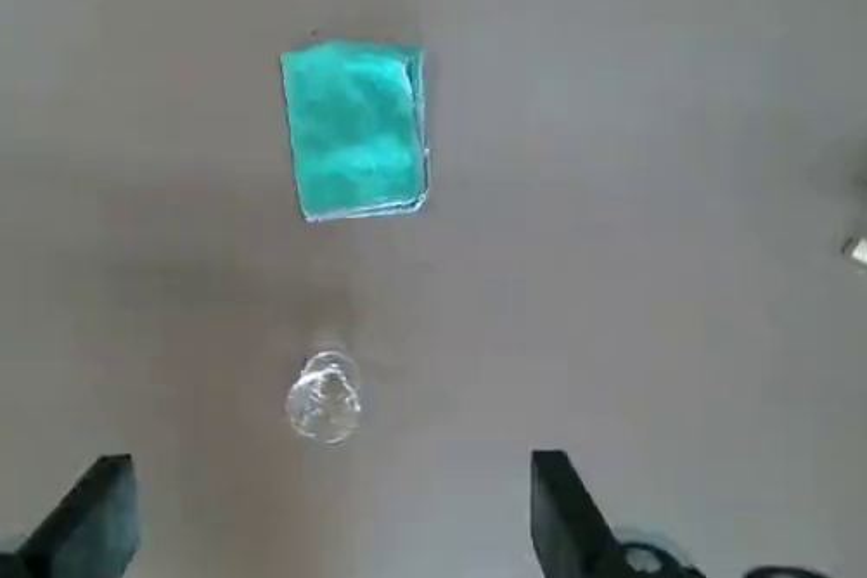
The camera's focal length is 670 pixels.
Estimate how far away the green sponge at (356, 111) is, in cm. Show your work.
True size ≈ 14.7 cm
Endpoints: (350, 42), (366, 214)
Size in pixels = √((366 − 350)² + (214 − 42)²) = 173 px
Depth = focal length × true size ÷ size in pixels = 670 × 14.7 ÷ 173 = 56.9 cm
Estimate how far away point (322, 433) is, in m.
0.623
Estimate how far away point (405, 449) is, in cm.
62.6
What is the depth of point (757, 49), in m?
0.565
